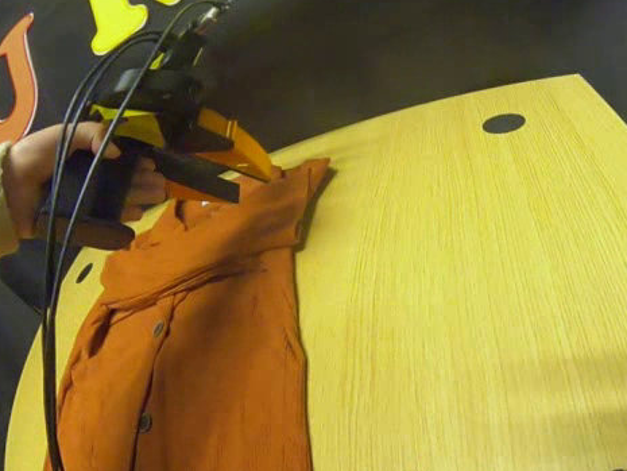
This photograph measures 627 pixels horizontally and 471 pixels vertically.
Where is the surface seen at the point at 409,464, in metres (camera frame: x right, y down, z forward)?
(0.050, 0.166, 0.241)

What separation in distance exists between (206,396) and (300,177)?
1.098 ft

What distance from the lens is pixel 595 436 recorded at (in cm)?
18.6

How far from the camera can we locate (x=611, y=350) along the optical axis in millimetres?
222

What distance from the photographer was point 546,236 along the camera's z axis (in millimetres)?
330

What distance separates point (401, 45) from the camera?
0.571 m

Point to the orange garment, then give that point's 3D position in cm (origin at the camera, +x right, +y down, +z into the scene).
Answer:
[198,374], at (-12.6, 14.4, 41.0)

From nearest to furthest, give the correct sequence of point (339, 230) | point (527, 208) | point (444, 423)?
point (444, 423) < point (527, 208) < point (339, 230)

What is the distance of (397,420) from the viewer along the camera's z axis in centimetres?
27.1

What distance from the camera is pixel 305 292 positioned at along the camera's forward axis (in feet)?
1.416

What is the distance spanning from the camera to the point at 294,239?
0.492 m

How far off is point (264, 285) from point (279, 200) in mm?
156

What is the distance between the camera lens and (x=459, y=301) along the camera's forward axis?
0.325m

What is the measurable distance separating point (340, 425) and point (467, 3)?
0.585 meters

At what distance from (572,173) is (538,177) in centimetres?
3.6

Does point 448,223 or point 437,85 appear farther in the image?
point 437,85

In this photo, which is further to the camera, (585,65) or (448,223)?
(585,65)

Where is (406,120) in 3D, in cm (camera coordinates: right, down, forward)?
(12.8, -20.0, 63.8)
